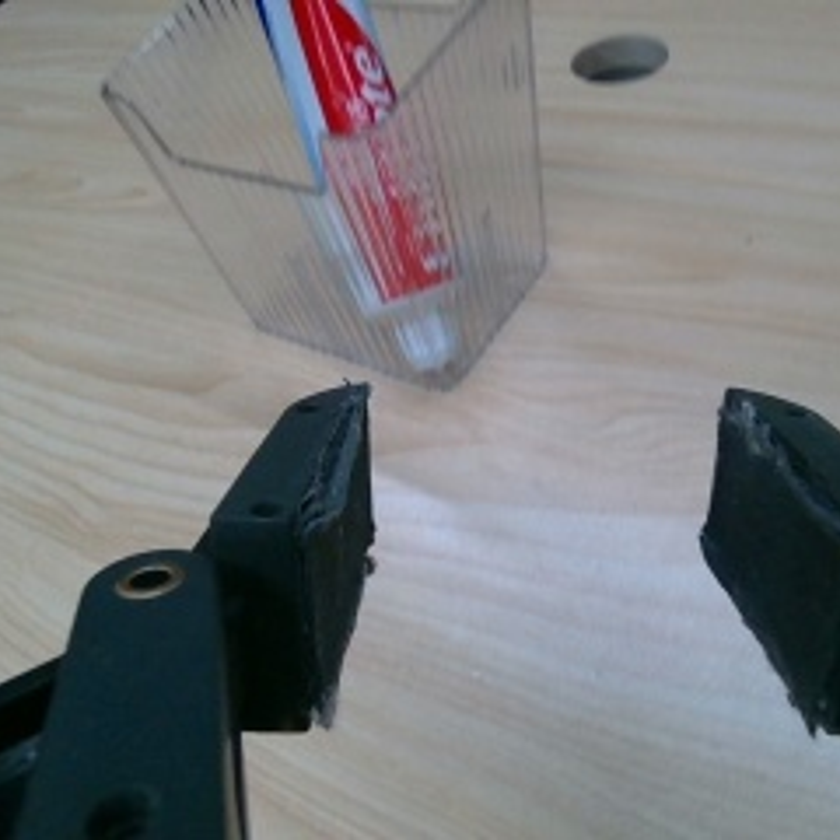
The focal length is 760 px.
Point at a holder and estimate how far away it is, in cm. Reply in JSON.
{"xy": [344, 225], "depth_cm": 21.7}
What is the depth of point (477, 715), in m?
0.199
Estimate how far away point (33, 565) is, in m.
0.257
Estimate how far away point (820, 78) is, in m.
0.348
